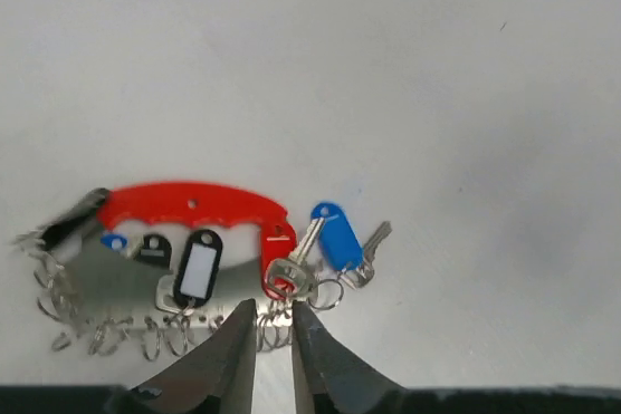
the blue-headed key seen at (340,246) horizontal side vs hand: Right
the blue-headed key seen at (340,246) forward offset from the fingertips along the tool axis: 10 cm
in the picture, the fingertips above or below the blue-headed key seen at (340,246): Below
